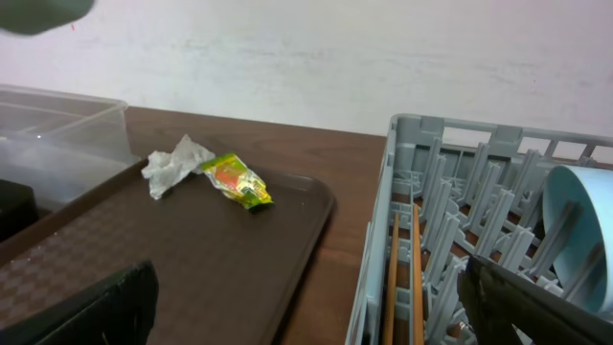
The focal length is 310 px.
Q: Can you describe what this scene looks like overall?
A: A brown tray sits on a brown surface in front of a plain white wall, with a crumpled white item and a small yellow-green wrapper on it. A grey dish rack with upright prongs stands on the right, and a clear plastic container is on the left. Dark gripper parts show at the lower edges of the view.
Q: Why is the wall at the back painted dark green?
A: The wall at the back isn't dark green; it is plain white.
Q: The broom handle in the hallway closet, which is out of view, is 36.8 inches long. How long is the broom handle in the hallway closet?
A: The broom handle is 36.8 inches long.
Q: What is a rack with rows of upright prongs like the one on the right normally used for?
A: It is normally used for holding washed dishes while they drain and dry.
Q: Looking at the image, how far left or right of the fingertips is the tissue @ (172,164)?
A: left by 186 mm
